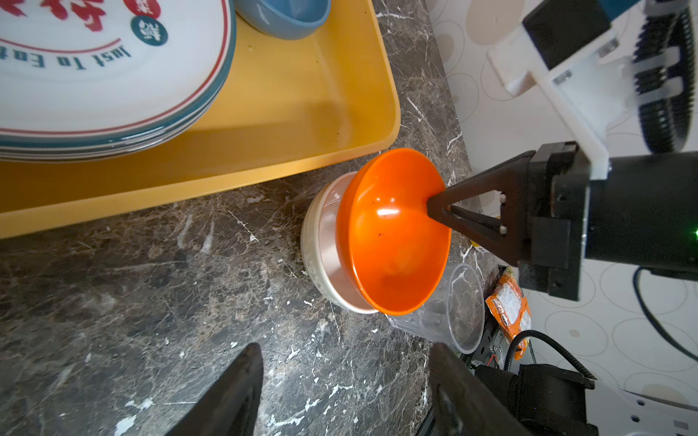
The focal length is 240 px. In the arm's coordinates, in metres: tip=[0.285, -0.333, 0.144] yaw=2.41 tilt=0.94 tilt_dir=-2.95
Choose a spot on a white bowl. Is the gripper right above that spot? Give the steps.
White bowl: pixel (325, 242)
Going straight down, the gripper lands at: (235, 320)
Offset right in the picture ~ 0.036 m
Offset up in the picture ~ 0.054 m
Picture right, in the arm's axes = (cos(yaw), sin(yaw)) = (cos(2.41), sin(2.41)) = (-0.744, 0.668)
Picture up, in the arm's axes = (-sin(yaw), cos(yaw)) = (-0.668, -0.744)
Move = offset right * picture right + offset up * picture up = 0.036 * (-0.744, 0.668) + 0.054 * (-0.668, -0.744) = (-0.063, -0.016) m
Goal = tip + move = (0.285, -0.333) + (-0.063, -0.016) = (0.222, -0.349) m
Distance to move = sqrt((-0.063)**2 + (-0.016)**2) = 0.065 m
Lined up (within 0.02 m)? 0.065 >= 0.02, so no
